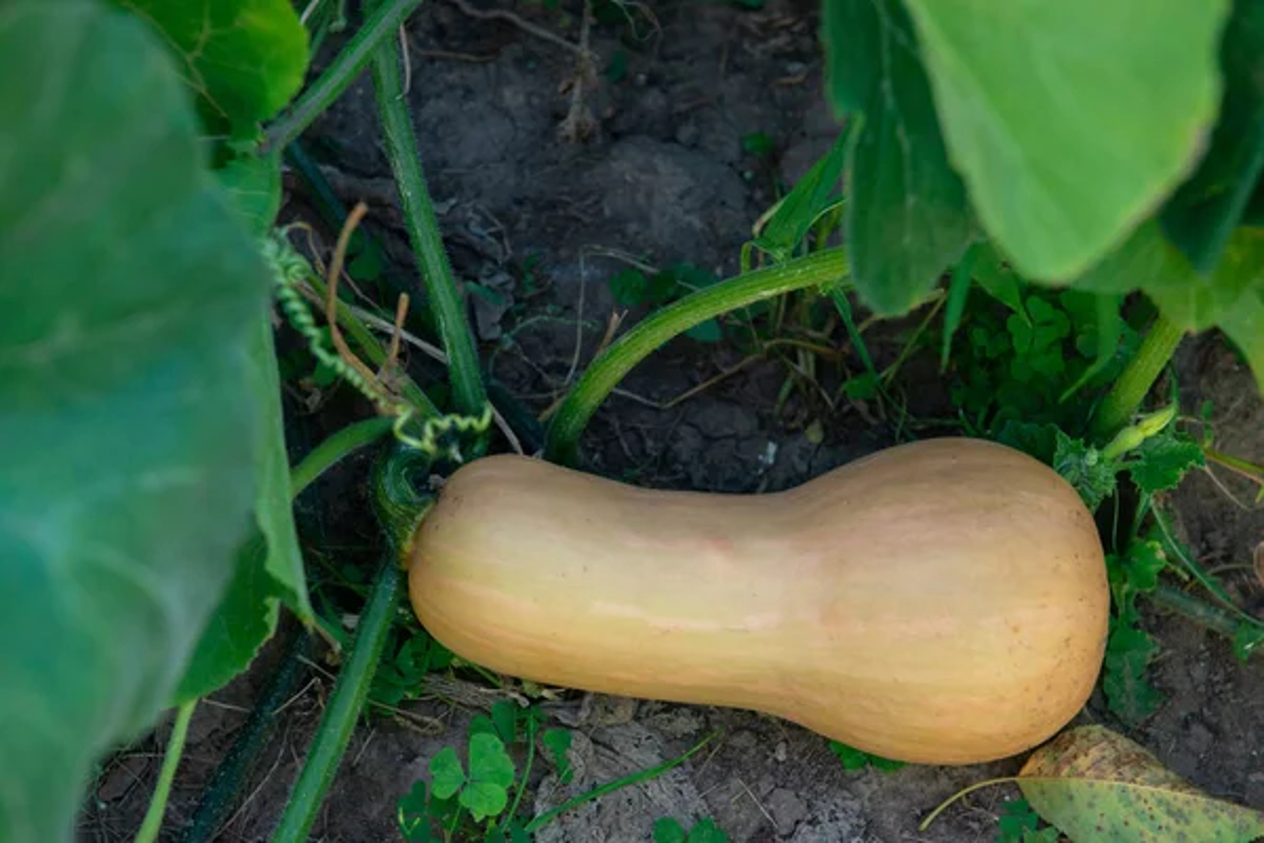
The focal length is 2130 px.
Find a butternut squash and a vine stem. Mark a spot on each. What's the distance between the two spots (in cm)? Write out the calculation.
Butternut squash: at (788, 597), depth: about 76.3 cm
Vine stem: at (424, 226), depth: about 78.5 cm
Offset across the image: about 18.9 cm
Depth offset = 78.5 - 76.3 = 2.2 cm
Total distance = sqrt(offset across the image^2 + depth offset^2) = sqrt(18.9^2 + 2.2^2) = 19.0 cm
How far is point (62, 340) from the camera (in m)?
0.560
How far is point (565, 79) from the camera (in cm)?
92.0
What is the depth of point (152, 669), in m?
0.553
